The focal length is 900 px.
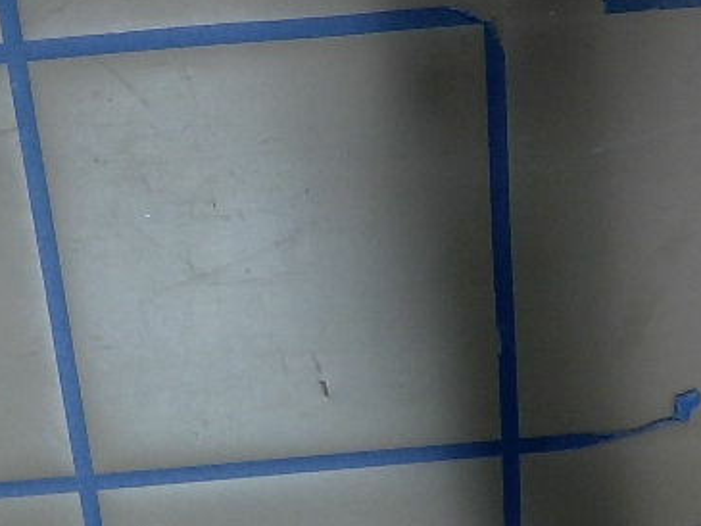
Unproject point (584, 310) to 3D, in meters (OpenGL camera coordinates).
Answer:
(0.129, -0.026, -0.494)

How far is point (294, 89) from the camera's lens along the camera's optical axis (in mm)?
454

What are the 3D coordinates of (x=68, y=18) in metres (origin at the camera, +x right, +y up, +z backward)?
(-0.140, 0.121, -0.441)

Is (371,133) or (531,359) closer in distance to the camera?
(371,133)

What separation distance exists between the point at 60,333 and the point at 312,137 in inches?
6.82

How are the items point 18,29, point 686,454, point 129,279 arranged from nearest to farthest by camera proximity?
point 18,29 → point 129,279 → point 686,454

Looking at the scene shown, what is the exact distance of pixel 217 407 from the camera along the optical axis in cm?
50.6

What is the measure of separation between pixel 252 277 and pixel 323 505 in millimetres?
144

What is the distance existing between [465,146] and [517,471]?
19.2 centimetres

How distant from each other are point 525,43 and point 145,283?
0.23 meters

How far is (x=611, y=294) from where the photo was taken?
492 millimetres

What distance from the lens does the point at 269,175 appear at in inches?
18.38

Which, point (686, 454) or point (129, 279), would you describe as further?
point (686, 454)

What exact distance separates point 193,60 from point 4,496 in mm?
271

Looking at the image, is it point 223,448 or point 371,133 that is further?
point 223,448

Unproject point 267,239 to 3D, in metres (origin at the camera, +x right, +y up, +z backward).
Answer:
(-0.044, 0.013, -0.477)

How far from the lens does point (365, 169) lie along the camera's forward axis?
18.40 inches

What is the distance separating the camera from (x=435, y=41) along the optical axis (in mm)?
447

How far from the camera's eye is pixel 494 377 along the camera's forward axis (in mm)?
505

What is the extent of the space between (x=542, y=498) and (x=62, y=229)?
0.31 metres

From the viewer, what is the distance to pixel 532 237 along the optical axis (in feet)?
1.58

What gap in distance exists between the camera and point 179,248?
478 millimetres

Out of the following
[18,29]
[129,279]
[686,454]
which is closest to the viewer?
[18,29]
